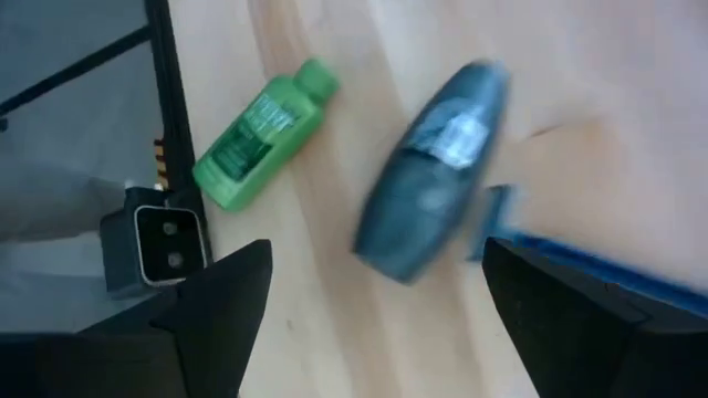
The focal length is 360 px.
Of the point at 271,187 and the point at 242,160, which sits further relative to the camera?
the point at 271,187

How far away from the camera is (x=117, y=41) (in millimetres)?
1439

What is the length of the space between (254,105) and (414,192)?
0.333 feet

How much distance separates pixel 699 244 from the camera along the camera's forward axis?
15.4 centimetres

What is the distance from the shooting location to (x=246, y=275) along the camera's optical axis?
8.5 cm

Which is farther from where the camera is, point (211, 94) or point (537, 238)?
point (211, 94)

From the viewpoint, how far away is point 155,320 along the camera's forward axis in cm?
6.1

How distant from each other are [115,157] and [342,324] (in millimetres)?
1485

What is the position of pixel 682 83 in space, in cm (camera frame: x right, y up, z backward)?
(15.1, 5.2, -16.3)

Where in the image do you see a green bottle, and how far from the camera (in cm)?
(260,139), 19.4 cm

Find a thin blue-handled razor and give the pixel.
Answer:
[575, 260]

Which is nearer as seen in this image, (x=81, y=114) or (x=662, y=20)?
(x=662, y=20)

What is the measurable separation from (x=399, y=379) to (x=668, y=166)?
16.1cm

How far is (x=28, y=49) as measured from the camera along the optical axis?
63.04 inches

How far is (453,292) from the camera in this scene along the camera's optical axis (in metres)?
0.18

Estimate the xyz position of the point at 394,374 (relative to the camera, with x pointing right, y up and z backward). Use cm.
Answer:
(2.2, -9.0, -18.3)

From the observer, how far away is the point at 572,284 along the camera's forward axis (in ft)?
0.24

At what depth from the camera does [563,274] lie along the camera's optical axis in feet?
0.26

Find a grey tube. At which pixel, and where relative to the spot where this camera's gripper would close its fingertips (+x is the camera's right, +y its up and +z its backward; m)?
[436, 171], offset (0.026, 0.029, -0.044)
